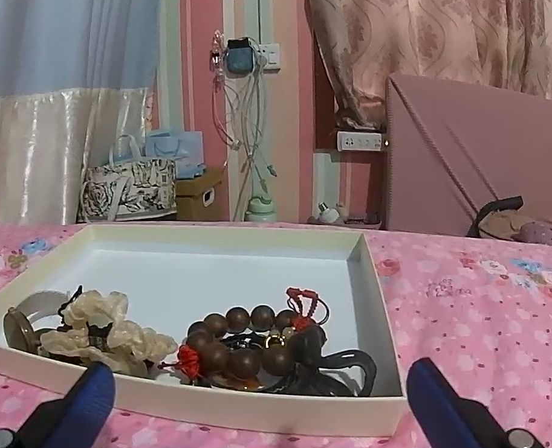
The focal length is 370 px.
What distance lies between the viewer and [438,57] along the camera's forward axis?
105.8 cm

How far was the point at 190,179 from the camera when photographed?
101.5 cm

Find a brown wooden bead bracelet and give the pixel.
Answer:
(242, 341)

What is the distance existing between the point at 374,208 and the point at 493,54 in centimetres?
70.1

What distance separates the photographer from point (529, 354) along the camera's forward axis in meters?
0.229

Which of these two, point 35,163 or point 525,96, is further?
point 525,96

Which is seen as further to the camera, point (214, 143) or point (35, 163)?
point (214, 143)

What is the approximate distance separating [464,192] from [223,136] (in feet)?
2.616

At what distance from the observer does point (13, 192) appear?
24.59 inches

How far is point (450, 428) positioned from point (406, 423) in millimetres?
137

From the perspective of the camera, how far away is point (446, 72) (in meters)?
1.071

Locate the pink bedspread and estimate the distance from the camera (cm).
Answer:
(529, 341), 24.2 cm

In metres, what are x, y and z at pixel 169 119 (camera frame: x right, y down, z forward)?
(-0.361, -0.364, 1.216)

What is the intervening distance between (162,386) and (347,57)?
1096 millimetres

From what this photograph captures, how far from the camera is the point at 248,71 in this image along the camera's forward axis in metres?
1.133

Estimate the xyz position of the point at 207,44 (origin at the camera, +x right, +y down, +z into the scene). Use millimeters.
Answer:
(-218, -598, 1123)

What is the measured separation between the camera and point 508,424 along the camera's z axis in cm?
17.2

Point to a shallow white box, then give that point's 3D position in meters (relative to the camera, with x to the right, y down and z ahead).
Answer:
[196,404], at (-0.043, 0.099, 0.184)

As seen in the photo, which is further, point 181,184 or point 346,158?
point 346,158

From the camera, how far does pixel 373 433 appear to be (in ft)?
0.590

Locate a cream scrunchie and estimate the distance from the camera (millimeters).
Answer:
(103, 332), 196 millimeters

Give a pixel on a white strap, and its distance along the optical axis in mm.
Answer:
[25,326], 214 mm
